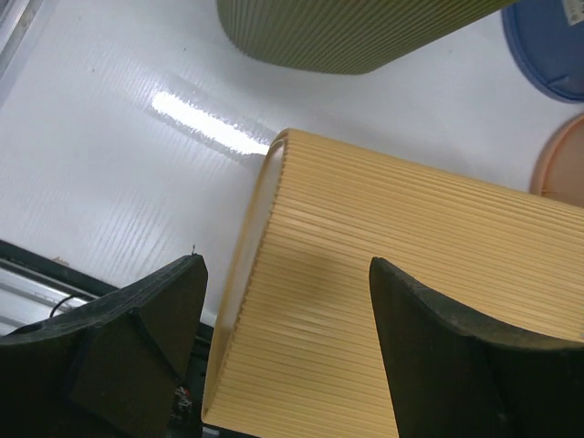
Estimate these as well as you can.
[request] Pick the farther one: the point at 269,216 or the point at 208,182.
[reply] The point at 208,182.
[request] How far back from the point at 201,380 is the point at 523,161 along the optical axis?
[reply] Approximately 3.0 inches.
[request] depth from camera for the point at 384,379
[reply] Approximately 8.0 inches.
